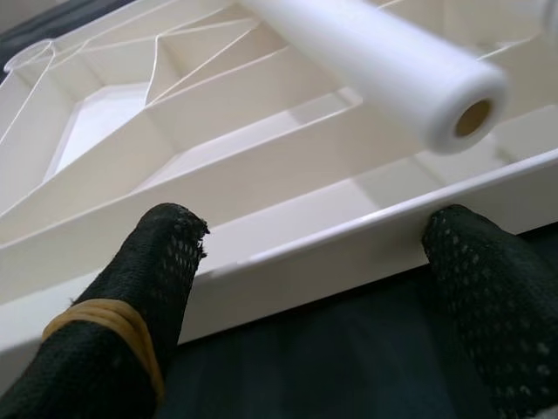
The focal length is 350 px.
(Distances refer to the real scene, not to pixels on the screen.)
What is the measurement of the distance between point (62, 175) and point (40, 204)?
1.7 centimetres

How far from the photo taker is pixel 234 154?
137 mm

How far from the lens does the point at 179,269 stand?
0.078 m

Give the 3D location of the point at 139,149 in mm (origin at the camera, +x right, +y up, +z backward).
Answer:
(-78, 31, -196)

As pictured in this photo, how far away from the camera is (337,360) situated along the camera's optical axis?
114mm

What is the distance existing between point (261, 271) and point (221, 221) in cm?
6.3

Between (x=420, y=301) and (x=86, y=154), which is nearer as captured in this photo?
(x=420, y=301)

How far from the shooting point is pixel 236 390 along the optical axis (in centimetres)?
11.8

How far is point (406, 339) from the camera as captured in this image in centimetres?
11.2

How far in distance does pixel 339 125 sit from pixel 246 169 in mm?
40

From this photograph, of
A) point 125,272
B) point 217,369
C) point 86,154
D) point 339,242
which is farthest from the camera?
point 86,154

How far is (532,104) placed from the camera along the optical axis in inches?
5.60

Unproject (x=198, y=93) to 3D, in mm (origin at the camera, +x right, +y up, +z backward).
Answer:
(-45, 62, -194)

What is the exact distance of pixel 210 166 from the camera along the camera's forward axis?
13.9 cm

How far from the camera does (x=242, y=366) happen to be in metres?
0.122

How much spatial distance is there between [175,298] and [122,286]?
0.013m

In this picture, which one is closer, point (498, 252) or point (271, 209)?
point (498, 252)

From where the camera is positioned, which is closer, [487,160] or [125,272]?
[125,272]

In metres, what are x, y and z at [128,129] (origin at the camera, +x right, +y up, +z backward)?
(-0.083, 0.041, -0.191)

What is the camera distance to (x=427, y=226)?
9.2 cm

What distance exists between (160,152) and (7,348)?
0.129 metres

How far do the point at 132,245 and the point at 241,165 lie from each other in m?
0.072

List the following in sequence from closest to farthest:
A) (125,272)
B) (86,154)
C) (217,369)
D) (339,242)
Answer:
(125,272) < (339,242) < (217,369) < (86,154)
